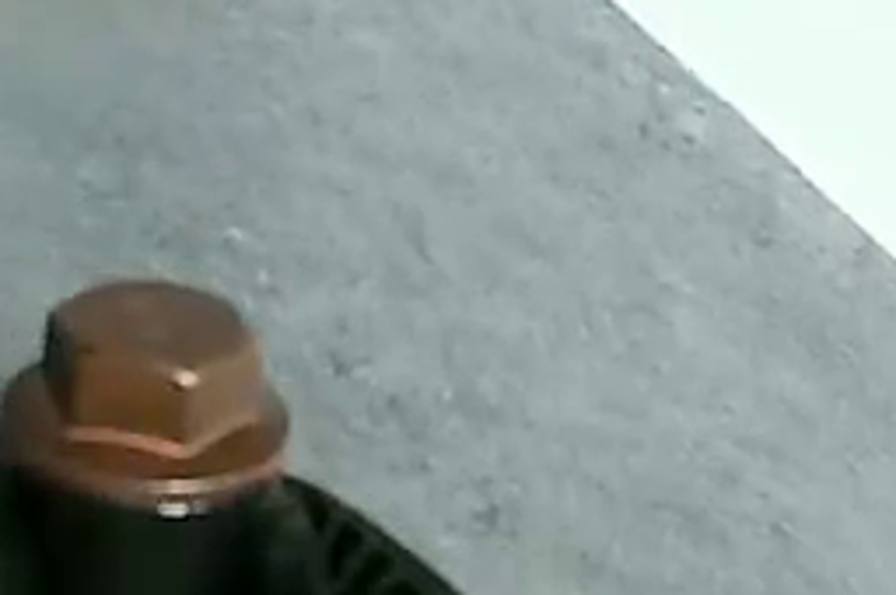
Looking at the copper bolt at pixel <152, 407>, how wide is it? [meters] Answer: Looks like 0.021 m.
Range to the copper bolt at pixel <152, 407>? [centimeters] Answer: 11.3 cm, roughly.
